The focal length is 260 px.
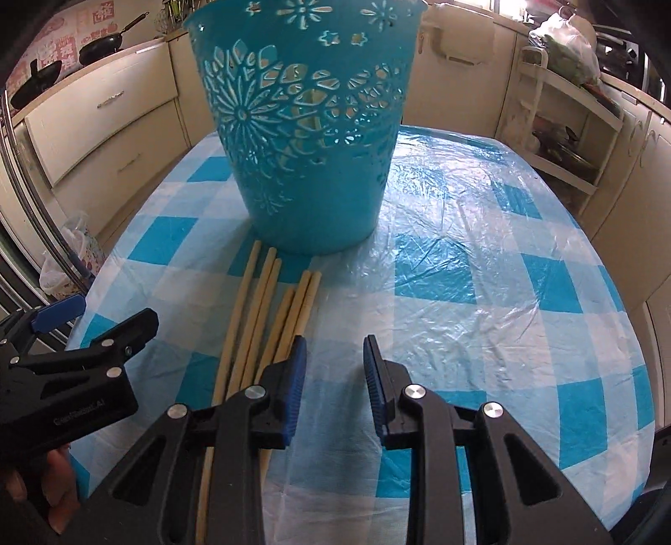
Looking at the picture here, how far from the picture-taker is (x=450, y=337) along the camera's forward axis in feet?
0.44

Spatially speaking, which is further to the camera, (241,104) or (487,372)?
(487,372)

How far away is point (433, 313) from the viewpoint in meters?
0.14

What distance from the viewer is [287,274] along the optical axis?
163mm

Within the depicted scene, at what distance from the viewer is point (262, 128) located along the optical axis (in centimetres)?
9.7

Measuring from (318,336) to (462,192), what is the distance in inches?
7.73

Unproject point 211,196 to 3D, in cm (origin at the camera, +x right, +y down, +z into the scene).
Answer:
(-11.8, -8.1, 21.8)

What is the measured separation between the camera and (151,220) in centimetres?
20.2

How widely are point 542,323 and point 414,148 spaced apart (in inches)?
9.44

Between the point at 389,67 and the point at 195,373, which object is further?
the point at 195,373

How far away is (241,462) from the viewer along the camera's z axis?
50 millimetres

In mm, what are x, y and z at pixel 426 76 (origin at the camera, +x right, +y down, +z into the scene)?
(315, -707, 641)

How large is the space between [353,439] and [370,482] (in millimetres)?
24

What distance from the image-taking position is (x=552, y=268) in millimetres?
163

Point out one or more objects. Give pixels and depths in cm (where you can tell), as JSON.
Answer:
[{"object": "white shelf rack", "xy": [566, 126]}, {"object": "blue-and-white checked table", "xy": [482, 260], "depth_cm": 16.9}, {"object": "teal cut-out basket", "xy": [306, 138], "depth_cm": 10.1}]

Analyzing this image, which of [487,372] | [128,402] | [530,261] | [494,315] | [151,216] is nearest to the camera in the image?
[128,402]

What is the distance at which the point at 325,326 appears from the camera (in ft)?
0.46

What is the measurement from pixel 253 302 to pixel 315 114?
0.11 meters
